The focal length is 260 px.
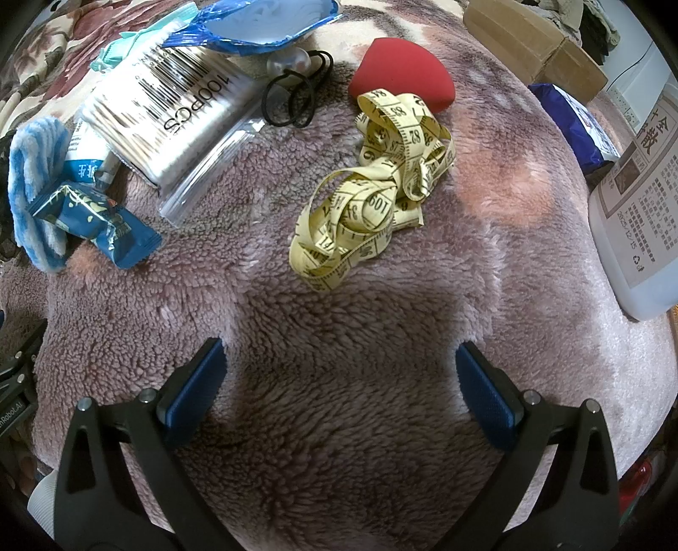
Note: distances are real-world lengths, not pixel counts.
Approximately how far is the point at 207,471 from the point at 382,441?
84 mm

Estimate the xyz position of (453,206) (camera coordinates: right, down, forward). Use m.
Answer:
(0.045, -0.025, 0.090)

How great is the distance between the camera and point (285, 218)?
10.2cm

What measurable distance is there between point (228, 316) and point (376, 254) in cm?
6.3

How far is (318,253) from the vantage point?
0.081 meters

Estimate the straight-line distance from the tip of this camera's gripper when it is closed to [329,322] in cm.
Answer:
3.9

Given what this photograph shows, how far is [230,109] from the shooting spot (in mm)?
95

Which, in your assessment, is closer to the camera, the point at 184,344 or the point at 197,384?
the point at 197,384

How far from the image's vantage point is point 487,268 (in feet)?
0.298

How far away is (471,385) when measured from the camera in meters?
0.078

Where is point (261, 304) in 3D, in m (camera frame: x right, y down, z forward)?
(-0.028, 0.013, 0.097)

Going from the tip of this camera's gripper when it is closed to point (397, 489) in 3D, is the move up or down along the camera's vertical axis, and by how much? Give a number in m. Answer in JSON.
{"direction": "down", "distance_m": 0.057}

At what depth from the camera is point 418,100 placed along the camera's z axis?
7.6 cm

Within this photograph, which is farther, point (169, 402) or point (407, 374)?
point (407, 374)

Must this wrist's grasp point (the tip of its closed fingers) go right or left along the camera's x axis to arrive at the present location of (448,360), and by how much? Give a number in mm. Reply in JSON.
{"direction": "right", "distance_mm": 43}

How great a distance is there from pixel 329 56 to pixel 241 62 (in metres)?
0.051

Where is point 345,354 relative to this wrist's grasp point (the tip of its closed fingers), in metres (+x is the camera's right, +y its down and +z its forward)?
(0.003, -0.005, -0.036)

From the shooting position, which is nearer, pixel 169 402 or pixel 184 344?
pixel 169 402

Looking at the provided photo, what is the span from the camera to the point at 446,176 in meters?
0.095

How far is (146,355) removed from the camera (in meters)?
0.094

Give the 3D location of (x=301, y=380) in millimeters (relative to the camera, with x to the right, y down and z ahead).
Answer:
(-13, 42, 92)

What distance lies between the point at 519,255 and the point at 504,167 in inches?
1.63

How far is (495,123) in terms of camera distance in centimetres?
10.0

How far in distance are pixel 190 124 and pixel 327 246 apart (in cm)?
8.3

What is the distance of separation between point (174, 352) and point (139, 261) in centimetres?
4.4
